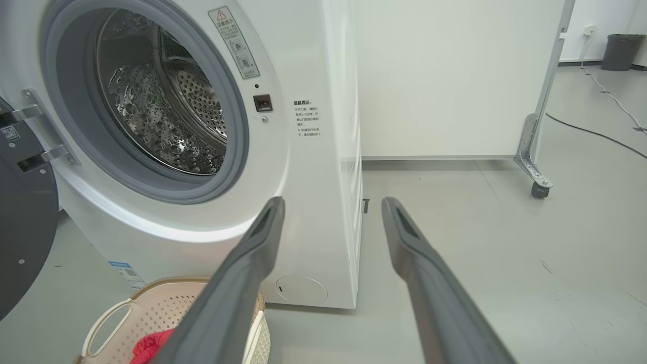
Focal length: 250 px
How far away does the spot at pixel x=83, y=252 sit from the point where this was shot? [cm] 80.2 cm
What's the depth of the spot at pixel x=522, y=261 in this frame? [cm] 58.2 cm
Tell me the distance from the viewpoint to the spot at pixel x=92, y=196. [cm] 44.1 cm
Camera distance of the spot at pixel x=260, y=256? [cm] 8.0 cm
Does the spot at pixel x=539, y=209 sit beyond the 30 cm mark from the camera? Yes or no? Yes
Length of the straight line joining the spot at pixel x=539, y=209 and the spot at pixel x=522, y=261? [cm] 24.3 cm
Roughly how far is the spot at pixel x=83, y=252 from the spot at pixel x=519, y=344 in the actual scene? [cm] 121.7 cm
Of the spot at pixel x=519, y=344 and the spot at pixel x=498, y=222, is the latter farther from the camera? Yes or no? Yes
